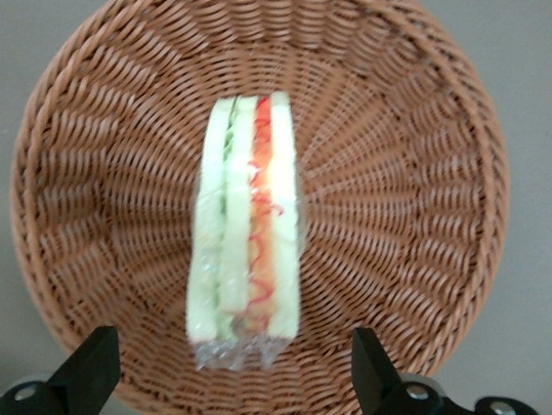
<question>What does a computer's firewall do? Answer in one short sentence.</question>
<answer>A firewall monitors network traffic and blocks unwanted connections.</answer>
<question>Between the spot at (329,91) and the sandwich at (244,233), which is nearer the lens?</question>
<answer>That would be the sandwich at (244,233).</answer>
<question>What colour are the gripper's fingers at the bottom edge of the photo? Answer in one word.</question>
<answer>Black</answer>
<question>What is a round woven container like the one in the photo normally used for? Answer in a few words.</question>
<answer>Holding or carrying things</answer>
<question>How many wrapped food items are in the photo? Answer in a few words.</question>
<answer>Just one</answer>
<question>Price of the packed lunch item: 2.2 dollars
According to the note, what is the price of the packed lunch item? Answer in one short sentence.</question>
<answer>The packed lunch item costs 2.2 dollars.</answer>
